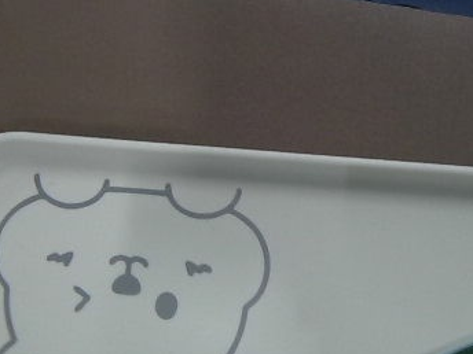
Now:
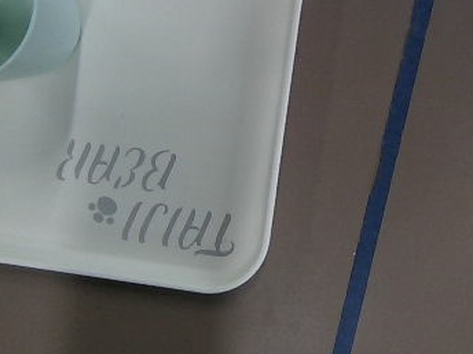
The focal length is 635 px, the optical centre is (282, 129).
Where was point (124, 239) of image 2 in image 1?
out of view
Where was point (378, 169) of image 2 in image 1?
out of view
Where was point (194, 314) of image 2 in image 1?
out of view
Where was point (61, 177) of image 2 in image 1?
out of view
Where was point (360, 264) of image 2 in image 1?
out of view
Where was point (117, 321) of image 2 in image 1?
out of view
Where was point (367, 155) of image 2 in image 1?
out of view
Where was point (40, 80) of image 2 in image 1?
out of view
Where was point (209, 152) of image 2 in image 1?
out of view
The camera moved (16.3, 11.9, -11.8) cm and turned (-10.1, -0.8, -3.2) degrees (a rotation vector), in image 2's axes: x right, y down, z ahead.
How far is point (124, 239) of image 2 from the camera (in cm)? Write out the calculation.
Same point in image 1: out of view, so can't triangulate
Estimated depth ≈ 35.8 cm
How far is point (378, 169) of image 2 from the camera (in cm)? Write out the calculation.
Same point in image 1: out of view, so can't triangulate
Estimated depth ≈ 35.2 cm
